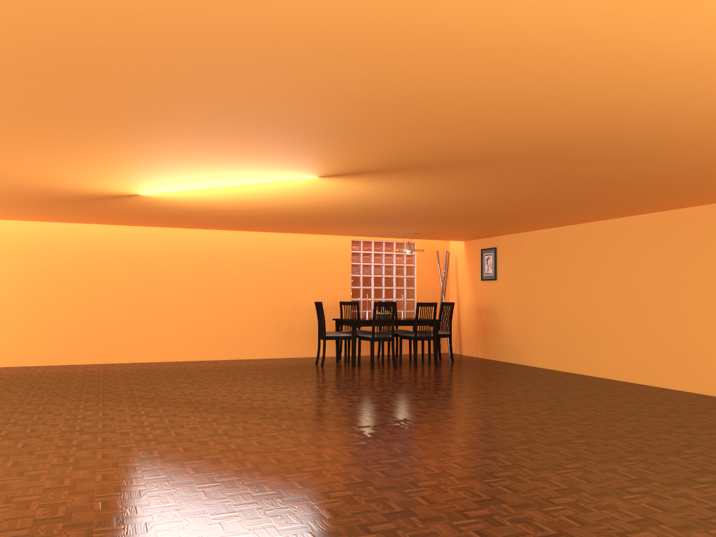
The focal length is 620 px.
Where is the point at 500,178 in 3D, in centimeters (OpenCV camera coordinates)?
(103, -64, 445)

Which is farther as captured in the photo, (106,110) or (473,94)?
(106,110)

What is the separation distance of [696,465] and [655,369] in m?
3.12

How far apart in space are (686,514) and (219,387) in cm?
430

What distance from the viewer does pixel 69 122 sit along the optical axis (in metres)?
3.09

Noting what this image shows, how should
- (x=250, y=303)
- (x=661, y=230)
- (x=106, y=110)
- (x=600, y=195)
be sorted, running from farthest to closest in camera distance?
(x=250, y=303), (x=661, y=230), (x=600, y=195), (x=106, y=110)

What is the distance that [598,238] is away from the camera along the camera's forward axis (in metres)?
6.83

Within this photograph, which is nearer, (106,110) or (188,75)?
(188,75)

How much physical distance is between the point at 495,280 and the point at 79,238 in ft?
18.0

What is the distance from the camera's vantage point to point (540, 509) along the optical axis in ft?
8.26

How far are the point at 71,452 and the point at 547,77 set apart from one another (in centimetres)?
305

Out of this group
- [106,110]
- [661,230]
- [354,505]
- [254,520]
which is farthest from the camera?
[661,230]

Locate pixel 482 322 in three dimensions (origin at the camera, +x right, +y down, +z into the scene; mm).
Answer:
(1786, 776, 8875)

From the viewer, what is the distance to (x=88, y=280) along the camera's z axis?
777cm

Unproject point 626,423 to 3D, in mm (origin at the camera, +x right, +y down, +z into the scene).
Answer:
(1848, 1067, 4274)

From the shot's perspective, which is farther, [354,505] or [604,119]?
[604,119]

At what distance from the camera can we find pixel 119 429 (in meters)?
3.97

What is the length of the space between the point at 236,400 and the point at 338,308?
4.00 m

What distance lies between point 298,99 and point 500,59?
90 centimetres

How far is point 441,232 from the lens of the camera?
8124mm

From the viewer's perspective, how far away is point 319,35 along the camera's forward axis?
6.68 feet

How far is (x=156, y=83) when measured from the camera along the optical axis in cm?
251

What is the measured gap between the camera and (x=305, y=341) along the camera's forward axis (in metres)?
8.81
